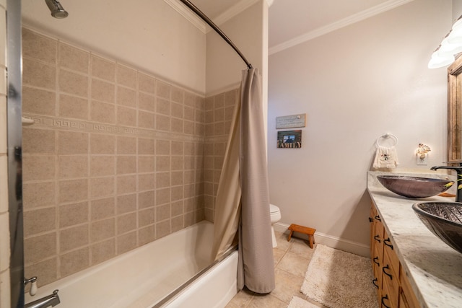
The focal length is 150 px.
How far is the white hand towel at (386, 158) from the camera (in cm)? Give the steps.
Edge pixels: (372, 163), (398, 162)
True size: about 24.3 cm
Size in pixels = sqrt((398 - 372)^2 + (163 - 162)^2) = 26 px
Depth = focal length * true size / size in pixels = 150 * 24.3 / 26 = 140.2 cm
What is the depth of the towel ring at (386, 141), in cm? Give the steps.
Edge pixels: (375, 141), (397, 141)
True size: about 21.9 cm
Size in pixels = 397 - 375 = 22 px
Depth = focal length * true size / size in pixels = 150 * 21.9 / 22 = 149.3 cm
